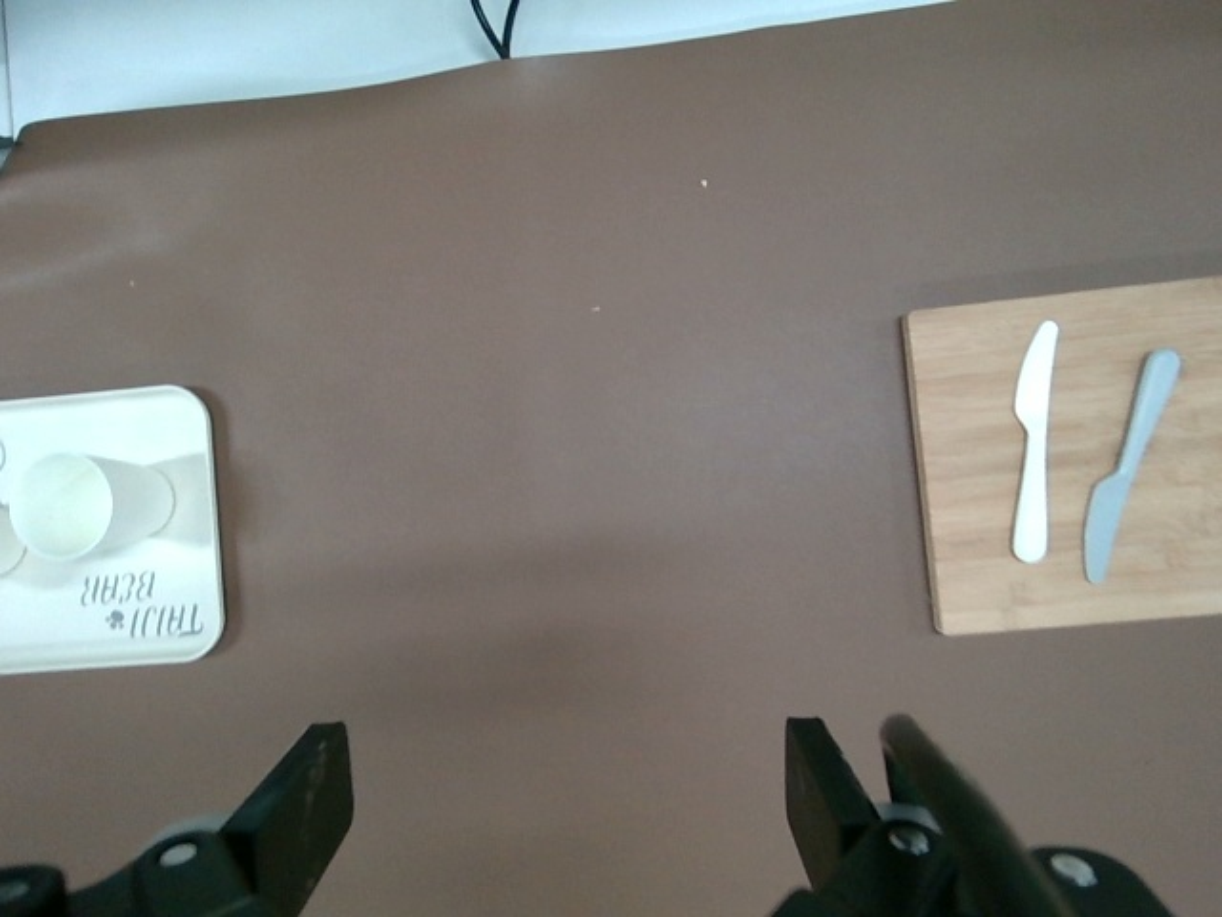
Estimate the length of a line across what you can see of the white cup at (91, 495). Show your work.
True size ≈ 6.9 cm
Edges: (91, 457), (91, 551)
Size in the image = 551 − 457 = 94 px
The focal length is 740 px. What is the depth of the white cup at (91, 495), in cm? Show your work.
Distance from the camera = focal length × true size / size in the image = 740 × 6.9 / 94 = 54.3 cm
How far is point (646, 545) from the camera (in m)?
0.568
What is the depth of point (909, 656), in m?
0.552
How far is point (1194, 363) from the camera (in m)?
0.527
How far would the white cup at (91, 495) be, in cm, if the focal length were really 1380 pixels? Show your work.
Distance from the camera = focal length × true size / size in the image = 1380 × 6.9 / 94 = 101.3 cm
